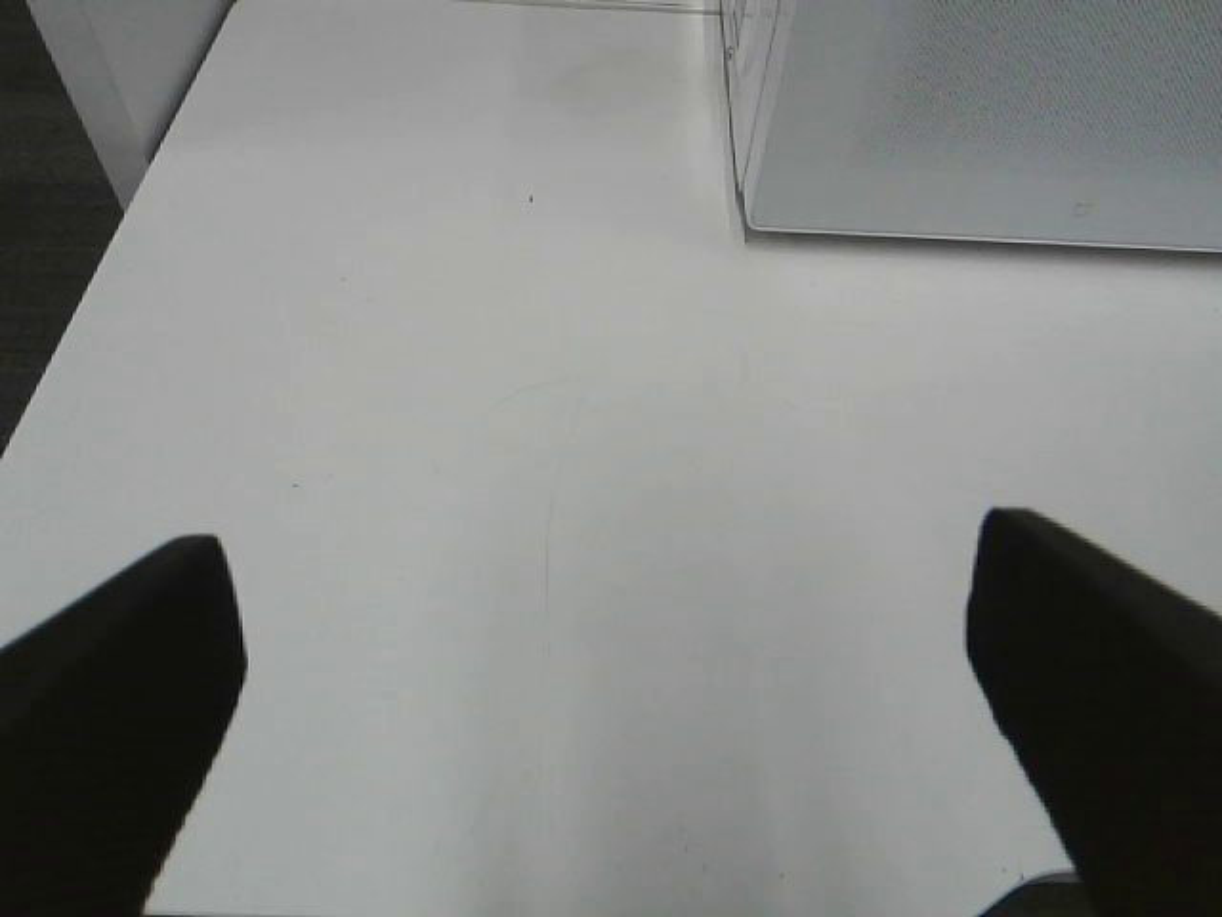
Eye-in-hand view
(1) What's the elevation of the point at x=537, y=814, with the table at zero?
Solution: 0.000 meters
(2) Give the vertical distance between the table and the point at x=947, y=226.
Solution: 0.024 meters
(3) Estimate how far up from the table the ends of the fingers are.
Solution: 0.255 meters
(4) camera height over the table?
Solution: 0.370 meters
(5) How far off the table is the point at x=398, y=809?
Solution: 0.000 meters
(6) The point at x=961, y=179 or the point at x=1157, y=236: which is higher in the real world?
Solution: The point at x=961, y=179
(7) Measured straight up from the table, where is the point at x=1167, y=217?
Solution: 0.040 meters
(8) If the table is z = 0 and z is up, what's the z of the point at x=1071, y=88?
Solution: 0.117 meters
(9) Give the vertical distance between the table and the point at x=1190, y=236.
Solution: 0.027 meters
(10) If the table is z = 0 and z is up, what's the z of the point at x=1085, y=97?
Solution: 0.112 meters
